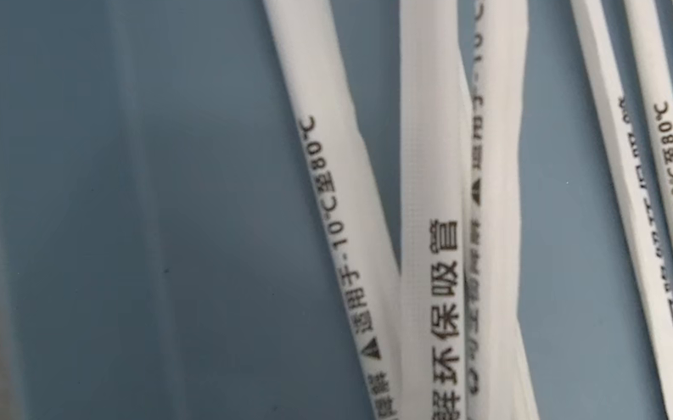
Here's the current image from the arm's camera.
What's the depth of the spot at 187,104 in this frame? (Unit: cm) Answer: Around 11.6cm.
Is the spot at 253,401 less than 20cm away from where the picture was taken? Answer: Yes.
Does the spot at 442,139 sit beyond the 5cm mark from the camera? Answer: Yes.
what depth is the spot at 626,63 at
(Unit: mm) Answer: Around 121mm.
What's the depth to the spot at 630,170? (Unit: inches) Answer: Around 4.5in.
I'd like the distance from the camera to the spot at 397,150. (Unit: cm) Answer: Around 11.8cm.
